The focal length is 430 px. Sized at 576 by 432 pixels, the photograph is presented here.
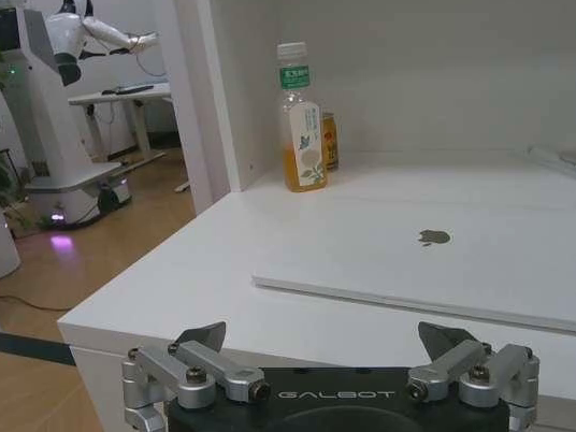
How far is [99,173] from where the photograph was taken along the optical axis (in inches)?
113.44

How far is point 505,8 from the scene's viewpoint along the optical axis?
0.650 m

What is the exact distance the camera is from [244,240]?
0.492 m

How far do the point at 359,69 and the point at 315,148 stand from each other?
24.1 centimetres

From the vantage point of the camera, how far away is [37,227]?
113.22 inches

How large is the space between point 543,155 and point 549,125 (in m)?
0.086

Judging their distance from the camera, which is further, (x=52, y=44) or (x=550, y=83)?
(x=52, y=44)

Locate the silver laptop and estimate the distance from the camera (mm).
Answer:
(440, 256), 383 mm

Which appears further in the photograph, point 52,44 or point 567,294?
point 52,44

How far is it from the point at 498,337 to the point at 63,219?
293.5 centimetres

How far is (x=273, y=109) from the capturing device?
76.8 centimetres

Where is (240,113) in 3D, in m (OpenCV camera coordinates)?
(-0.072, -0.155, 0.650)

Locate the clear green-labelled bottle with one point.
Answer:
[303, 120]

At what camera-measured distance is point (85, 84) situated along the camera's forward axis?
3890mm

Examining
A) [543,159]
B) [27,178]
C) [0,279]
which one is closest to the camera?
[543,159]

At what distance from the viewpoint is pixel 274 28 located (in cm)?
76.4

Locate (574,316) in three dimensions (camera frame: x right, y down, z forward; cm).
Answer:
(20.0, 7.0, 28.4)

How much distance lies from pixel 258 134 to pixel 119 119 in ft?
13.728

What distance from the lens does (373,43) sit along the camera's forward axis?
2.410ft
